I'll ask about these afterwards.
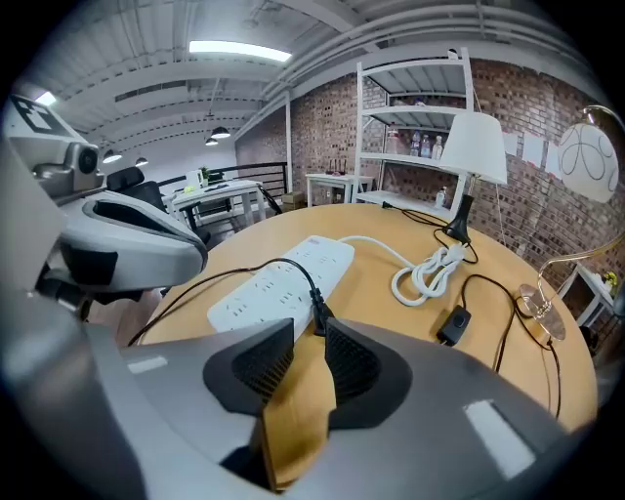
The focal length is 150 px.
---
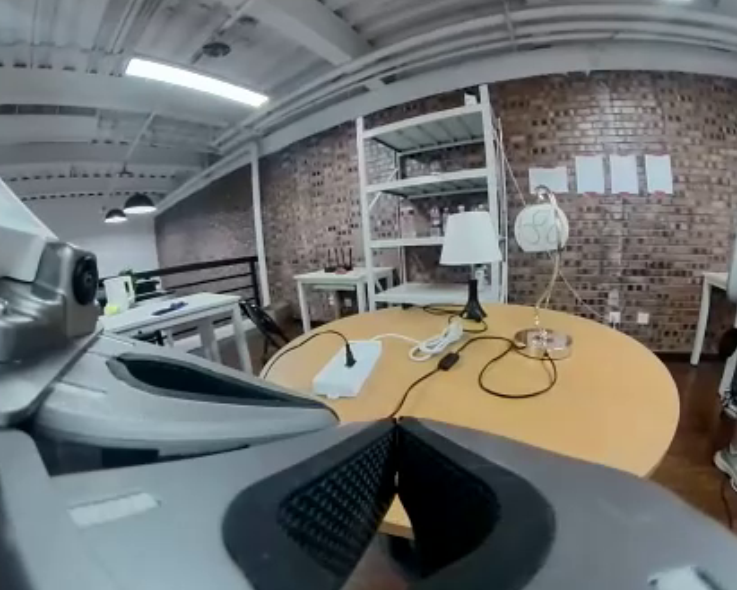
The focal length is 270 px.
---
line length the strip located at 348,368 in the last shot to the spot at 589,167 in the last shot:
90 inches
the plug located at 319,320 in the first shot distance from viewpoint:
6 inches
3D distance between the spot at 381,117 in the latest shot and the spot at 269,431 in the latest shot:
118 inches
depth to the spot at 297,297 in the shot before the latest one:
6 inches
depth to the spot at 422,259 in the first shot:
10 inches
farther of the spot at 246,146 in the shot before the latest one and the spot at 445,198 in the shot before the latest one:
the spot at 246,146 in the shot before the latest one
